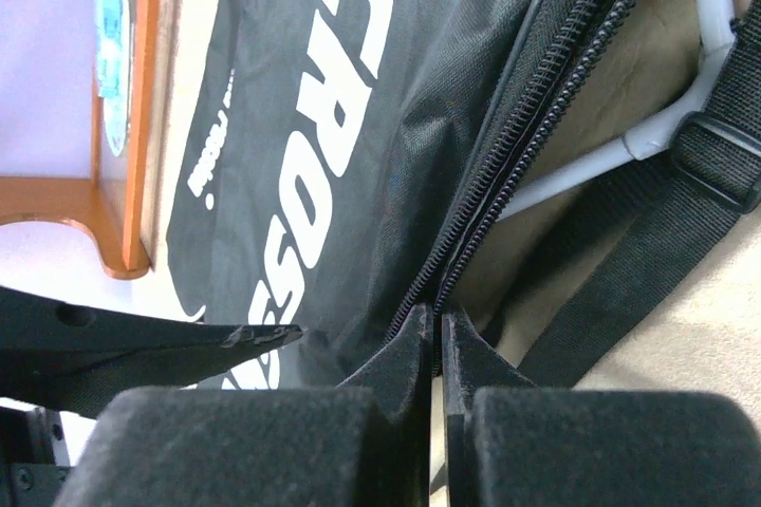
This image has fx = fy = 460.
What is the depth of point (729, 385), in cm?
11.9
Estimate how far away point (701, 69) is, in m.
0.107
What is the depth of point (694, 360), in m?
0.124
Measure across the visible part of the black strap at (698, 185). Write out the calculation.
Actual size ≈ 2.4 cm
Edges: (660, 161), (742, 214)
Size in pixels = √((742 − 660)² + (214 − 161)²) = 98 px
